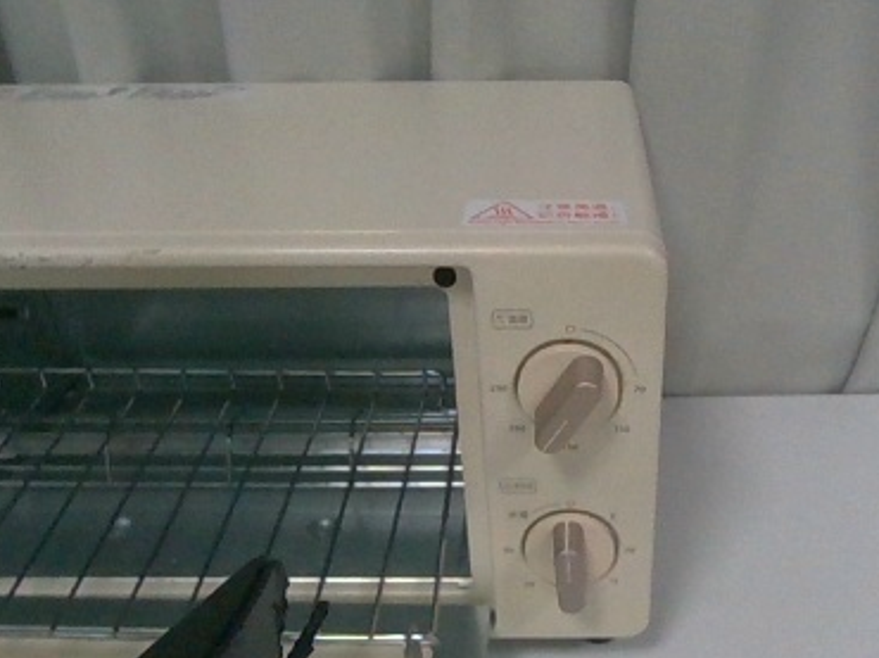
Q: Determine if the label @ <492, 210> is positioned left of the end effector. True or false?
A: true
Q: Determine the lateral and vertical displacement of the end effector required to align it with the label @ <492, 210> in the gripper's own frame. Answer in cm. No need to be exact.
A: 3cm left, 5cm down
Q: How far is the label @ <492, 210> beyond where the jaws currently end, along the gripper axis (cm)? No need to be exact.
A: 23cm
